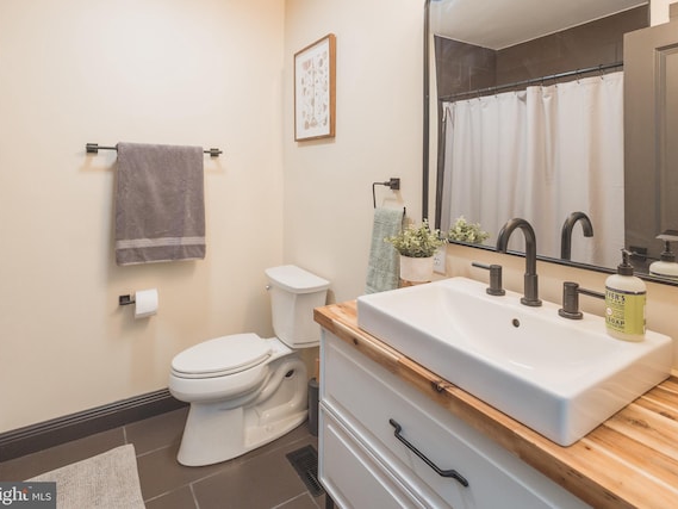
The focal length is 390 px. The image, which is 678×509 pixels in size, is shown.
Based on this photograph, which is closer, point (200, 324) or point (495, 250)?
point (495, 250)

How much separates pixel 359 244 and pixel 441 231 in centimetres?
51

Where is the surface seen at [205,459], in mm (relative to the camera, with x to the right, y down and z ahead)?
(-600, 925, 1768)

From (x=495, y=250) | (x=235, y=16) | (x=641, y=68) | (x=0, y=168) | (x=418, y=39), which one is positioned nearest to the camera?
(x=641, y=68)

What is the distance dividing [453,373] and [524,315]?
333mm

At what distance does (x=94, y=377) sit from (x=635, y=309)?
229 cm

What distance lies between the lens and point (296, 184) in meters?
2.28

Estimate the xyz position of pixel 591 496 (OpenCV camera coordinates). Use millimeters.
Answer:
(334, 319, 495)

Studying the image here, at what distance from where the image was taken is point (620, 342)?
2.50 feet

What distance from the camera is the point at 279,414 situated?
2027 millimetres

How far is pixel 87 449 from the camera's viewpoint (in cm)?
190

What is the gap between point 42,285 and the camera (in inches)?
73.0

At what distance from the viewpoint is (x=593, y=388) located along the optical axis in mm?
595

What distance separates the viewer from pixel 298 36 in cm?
217

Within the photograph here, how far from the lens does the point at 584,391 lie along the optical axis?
1.89ft

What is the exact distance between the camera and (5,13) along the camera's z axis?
5.50 ft

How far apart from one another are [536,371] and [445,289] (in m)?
0.37

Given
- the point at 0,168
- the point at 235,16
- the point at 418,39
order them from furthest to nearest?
the point at 235,16 > the point at 0,168 > the point at 418,39

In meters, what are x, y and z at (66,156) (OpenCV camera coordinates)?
(-1.26, -0.45, 1.85)

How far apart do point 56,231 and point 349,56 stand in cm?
159

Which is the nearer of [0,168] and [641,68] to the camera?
[641,68]

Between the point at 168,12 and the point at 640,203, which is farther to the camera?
the point at 168,12

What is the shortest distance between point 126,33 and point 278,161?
951mm
